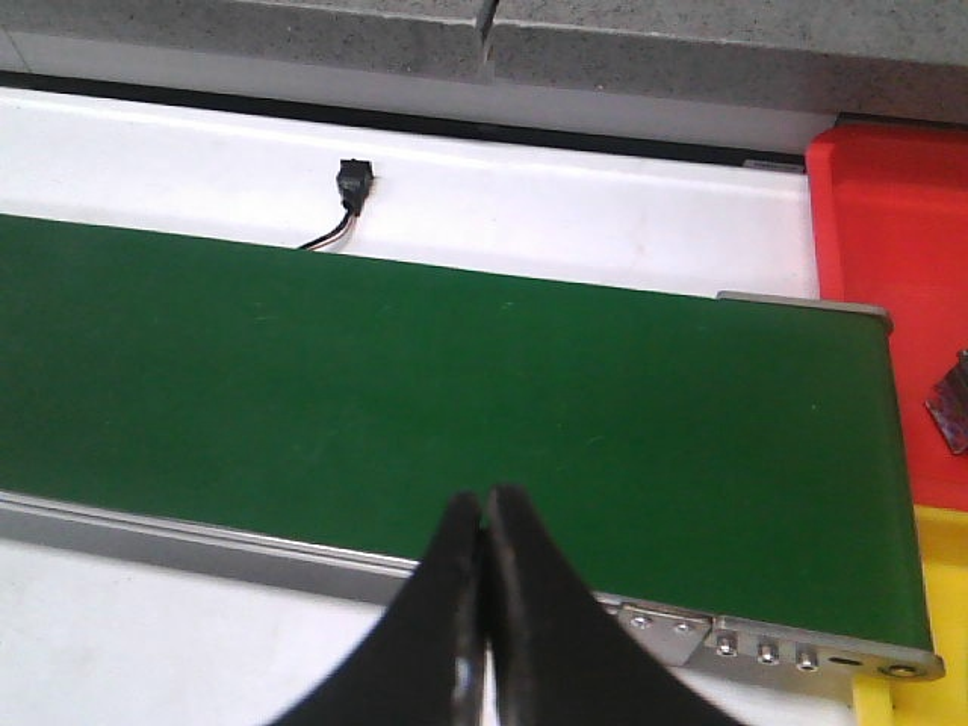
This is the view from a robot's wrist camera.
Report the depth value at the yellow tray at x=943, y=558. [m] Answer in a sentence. From the viewpoint of this photo, the yellow tray is 0.343 m away.
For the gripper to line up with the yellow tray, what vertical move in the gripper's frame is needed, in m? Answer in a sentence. The end-effector-frame vertical offset from the gripper line to the yellow tray comes out to 0.141 m down.
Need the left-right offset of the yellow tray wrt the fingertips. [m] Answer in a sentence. The sideways correction needed to align the end effector with the yellow tray is 0.207 m right.
